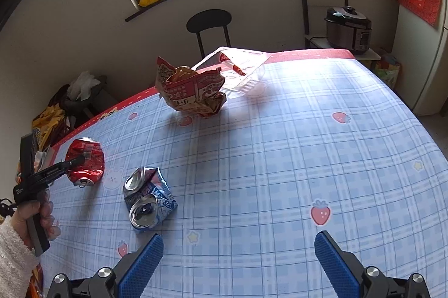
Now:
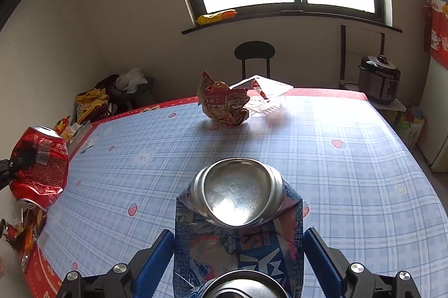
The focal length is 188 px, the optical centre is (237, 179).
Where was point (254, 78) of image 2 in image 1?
[220, 51]
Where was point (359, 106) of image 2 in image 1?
[350, 66]
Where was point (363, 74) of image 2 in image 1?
[331, 26]
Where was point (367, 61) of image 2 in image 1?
[334, 13]
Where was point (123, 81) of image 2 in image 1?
[75, 89]
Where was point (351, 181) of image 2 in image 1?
[367, 163]
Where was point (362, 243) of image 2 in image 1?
[390, 236]
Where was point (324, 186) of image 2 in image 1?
[340, 177]
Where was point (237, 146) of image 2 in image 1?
[222, 141]
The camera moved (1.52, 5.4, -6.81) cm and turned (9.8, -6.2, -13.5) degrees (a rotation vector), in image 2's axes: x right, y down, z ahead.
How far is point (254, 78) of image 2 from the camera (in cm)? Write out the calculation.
Same point in image 1: (220, 51)
Lens distortion: too large to triangulate
Depth by eye: about 44.5 cm
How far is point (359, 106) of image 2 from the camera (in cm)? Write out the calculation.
Same point in image 1: (350, 66)
Lens distortion: too large to triangulate
Depth by eye: about 36.6 cm
